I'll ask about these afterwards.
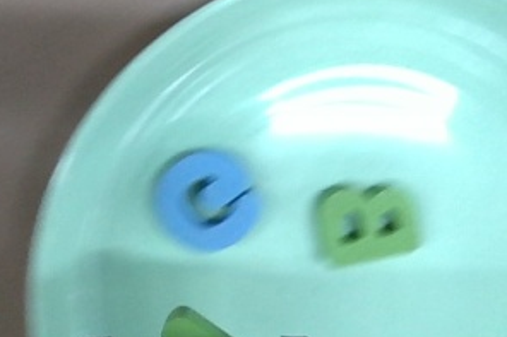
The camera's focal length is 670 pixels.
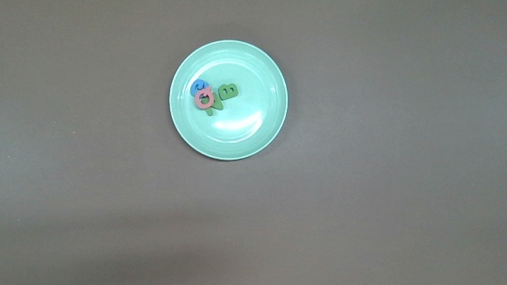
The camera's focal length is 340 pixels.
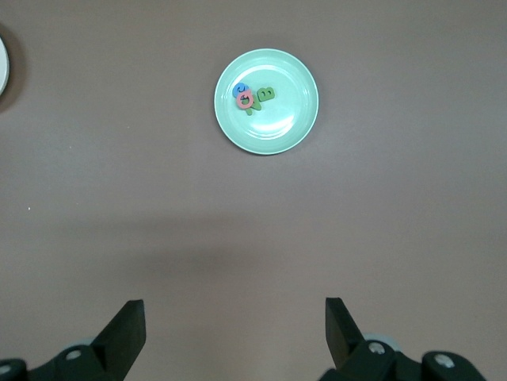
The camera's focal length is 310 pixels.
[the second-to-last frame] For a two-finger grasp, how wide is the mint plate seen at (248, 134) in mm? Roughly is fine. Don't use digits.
two hundred millimetres
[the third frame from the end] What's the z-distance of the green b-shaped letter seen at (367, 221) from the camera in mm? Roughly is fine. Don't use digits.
two hundred four millimetres
